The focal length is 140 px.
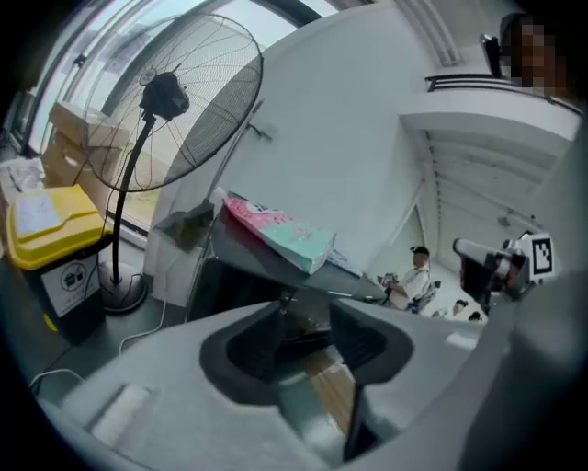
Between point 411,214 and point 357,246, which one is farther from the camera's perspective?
point 411,214

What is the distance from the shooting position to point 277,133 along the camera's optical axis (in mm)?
712

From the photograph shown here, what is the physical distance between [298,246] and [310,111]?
945 millimetres

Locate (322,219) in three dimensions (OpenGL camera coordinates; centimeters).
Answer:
(18.7, 11.6, -111.5)

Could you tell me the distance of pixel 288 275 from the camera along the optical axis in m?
0.19

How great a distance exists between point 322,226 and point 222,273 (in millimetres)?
1054

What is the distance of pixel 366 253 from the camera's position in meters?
1.64

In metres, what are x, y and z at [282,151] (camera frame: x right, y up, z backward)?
(-0.100, 0.502, -0.770)

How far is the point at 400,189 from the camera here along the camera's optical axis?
1.43 m

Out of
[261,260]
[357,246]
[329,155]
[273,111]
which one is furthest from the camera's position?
[357,246]

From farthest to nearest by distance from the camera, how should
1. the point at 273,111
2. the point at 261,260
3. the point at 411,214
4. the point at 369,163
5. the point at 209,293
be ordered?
the point at 411,214, the point at 369,163, the point at 273,111, the point at 261,260, the point at 209,293

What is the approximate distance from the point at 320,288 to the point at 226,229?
17.3 cm

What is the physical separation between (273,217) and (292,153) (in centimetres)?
72.4

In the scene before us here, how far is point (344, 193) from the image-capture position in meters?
1.10

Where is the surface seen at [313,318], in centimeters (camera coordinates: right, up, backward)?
(2.7, -15.4, -22.7)

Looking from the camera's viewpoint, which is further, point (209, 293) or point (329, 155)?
point (329, 155)

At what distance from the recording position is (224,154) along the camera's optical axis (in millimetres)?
626

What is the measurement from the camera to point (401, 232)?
6.163 feet

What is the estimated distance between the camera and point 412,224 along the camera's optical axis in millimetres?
1977

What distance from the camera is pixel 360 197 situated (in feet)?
3.92

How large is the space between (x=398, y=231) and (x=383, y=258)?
0.49m

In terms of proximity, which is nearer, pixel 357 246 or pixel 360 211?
pixel 360 211

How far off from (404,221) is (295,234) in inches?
84.50
